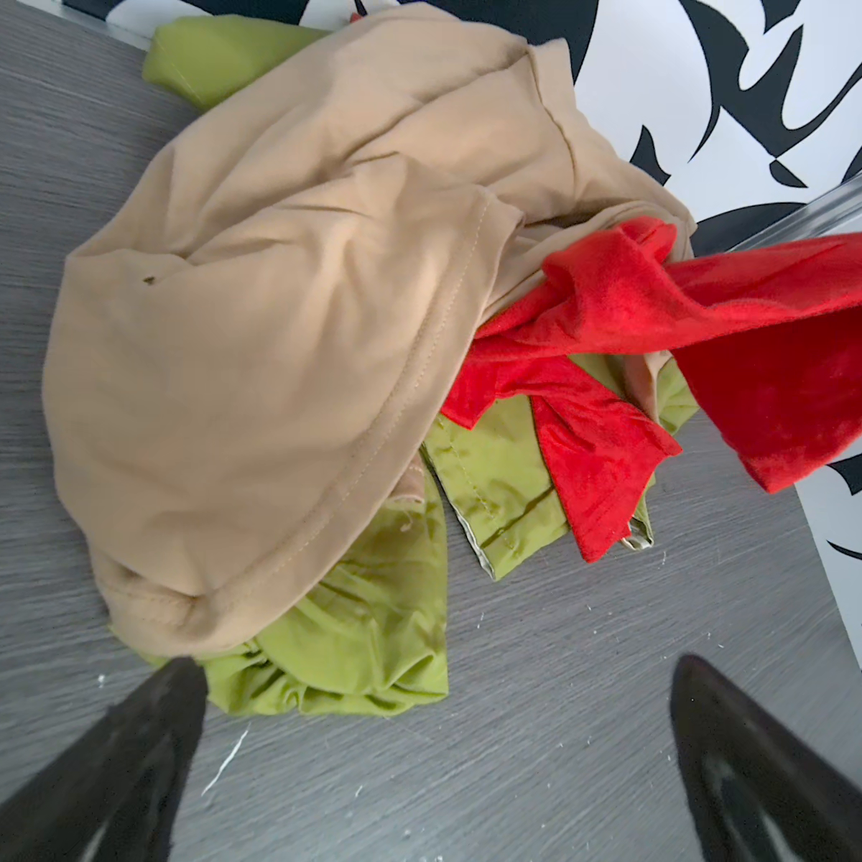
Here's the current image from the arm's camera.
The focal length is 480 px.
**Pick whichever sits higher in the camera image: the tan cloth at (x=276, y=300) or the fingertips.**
the tan cloth at (x=276, y=300)

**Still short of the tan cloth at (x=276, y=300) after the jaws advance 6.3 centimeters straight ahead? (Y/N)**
Y

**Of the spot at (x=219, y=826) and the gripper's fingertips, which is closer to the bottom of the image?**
the spot at (x=219, y=826)

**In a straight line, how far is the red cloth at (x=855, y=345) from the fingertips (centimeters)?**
17

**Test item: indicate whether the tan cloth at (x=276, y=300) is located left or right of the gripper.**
left

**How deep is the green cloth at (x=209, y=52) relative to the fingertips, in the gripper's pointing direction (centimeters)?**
22

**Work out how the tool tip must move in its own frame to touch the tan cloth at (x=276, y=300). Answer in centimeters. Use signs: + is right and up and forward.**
[-6, 4, 12]

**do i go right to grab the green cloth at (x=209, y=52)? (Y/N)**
N

